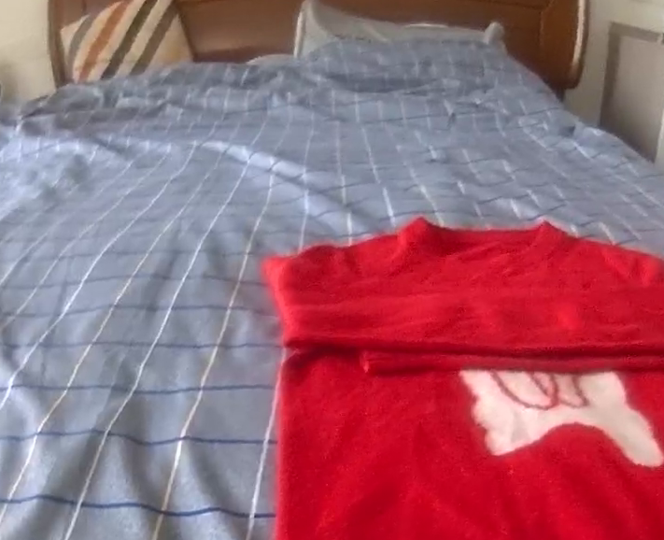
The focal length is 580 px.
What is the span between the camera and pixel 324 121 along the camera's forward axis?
1.11 m

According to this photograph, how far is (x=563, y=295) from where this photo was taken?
44.3 centimetres

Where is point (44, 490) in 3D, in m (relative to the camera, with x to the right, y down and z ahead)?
(-0.160, 0.112, 0.271)

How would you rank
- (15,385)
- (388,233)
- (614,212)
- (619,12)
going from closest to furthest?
(15,385), (388,233), (614,212), (619,12)

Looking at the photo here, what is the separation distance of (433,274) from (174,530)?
32.2 centimetres

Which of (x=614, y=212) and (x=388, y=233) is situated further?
(x=614, y=212)

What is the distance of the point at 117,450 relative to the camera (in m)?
0.30

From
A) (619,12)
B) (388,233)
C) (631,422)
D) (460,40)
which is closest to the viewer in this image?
(631,422)

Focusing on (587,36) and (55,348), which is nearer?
(55,348)

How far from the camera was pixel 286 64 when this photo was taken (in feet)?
4.95

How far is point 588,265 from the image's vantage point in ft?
1.67

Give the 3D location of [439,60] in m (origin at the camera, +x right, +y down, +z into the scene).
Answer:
(0.285, -0.593, 1.516)

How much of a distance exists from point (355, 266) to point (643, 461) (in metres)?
0.30

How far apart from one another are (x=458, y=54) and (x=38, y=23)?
1.50 metres

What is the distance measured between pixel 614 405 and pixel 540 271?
0.19 m

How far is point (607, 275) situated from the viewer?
1.620 ft

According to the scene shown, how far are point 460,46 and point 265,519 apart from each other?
158.6 cm

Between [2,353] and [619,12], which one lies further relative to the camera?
[619,12]

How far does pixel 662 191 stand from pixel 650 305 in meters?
0.40

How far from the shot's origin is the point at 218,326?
0.43 meters

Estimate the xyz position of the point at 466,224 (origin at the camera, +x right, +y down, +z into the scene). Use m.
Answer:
(0.139, -0.050, 0.594)

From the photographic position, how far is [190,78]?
1.39 meters

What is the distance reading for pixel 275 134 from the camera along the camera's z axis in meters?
1.01
